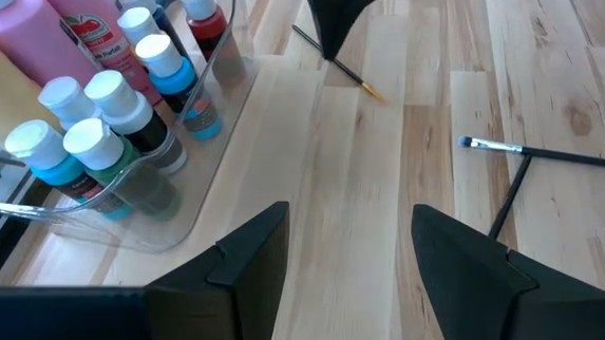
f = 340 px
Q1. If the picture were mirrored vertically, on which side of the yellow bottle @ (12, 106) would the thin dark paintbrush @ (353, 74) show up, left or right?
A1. right

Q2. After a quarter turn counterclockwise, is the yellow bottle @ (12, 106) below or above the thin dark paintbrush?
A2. below

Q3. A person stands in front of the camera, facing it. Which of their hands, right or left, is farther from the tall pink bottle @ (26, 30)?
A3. left

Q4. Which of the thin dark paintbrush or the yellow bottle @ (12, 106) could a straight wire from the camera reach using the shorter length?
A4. the yellow bottle

